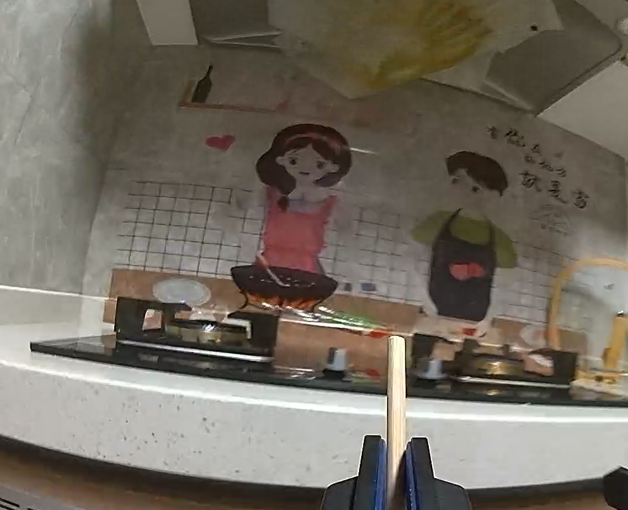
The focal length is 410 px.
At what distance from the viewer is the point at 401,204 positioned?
34.72 inches

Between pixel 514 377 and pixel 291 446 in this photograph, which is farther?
pixel 514 377

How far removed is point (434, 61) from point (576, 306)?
2.245 ft

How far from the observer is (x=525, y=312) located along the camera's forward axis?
0.865 metres

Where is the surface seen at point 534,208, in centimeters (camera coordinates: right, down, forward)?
(53.7, -13.5, 91.0)

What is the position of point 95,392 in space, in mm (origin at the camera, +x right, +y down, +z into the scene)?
(-142, 77, 222)

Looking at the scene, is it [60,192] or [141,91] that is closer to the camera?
[60,192]

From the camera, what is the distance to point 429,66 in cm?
74.9

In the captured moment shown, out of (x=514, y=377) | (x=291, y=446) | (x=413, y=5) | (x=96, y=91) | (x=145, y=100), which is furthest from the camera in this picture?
(x=145, y=100)

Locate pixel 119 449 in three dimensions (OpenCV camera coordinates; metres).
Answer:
(-0.130, 0.113, 0.217)

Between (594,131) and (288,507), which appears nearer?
(288,507)

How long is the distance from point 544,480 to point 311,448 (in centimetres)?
18.0

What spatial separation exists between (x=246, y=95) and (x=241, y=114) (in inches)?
2.07

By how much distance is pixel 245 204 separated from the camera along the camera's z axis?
2.804 ft

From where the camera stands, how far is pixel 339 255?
854 mm

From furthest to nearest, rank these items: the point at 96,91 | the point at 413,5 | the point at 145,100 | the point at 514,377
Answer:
the point at 145,100 > the point at 96,91 > the point at 413,5 > the point at 514,377

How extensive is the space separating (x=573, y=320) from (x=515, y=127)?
525mm

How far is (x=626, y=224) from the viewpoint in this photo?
0.934 m

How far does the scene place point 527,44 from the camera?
71.0cm

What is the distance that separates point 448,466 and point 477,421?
3.7 cm

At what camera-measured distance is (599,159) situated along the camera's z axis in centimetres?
96.0

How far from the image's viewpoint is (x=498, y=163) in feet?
3.021

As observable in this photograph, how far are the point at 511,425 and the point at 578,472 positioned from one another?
0.086 meters
